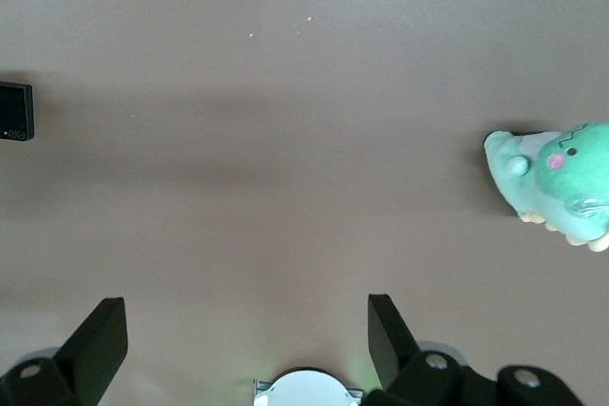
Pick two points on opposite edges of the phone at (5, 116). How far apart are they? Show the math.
Physical size: about 8.4 cm
Opposite edges: (5, 82), (5, 138)
Size in the image = 138 - 82 = 56 px
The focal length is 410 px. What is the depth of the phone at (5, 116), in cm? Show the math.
Depth = focal length * physical size / size in the image = 410 * 8.4 / 56 = 61.5 cm
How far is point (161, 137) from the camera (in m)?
0.606
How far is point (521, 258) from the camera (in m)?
0.615
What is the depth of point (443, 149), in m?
0.577
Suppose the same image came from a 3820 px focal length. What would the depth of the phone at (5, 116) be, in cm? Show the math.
Depth = focal length * physical size / size in the image = 3820 * 8.4 / 56 = 573.0 cm
